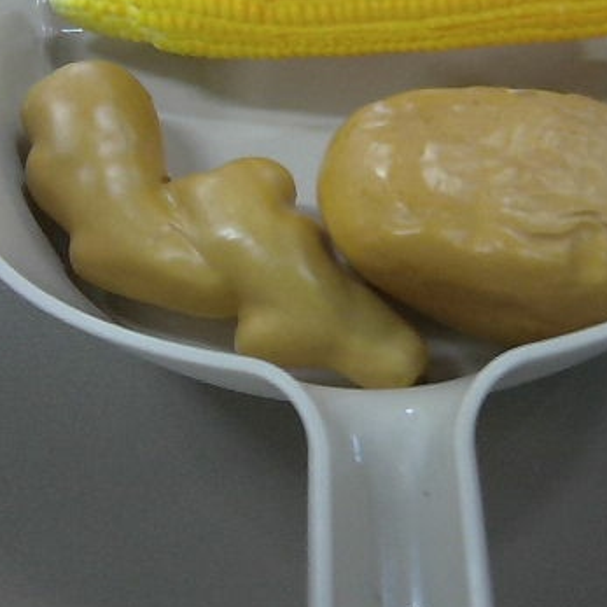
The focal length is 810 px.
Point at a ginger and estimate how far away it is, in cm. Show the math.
Location: (217, 244)
Endpoints: (25, 125), (423, 370)
Span in the image = sqrt((423 - 25)^2 + (370 - 125)^2) = 467 px
Actual span ≈ 11.7 cm
Distance = focal length * actual span / span in the image = 810 * 11.7 / 467 = 20.3 cm
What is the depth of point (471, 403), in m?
0.147
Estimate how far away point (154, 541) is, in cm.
23.4
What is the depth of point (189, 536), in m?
0.234
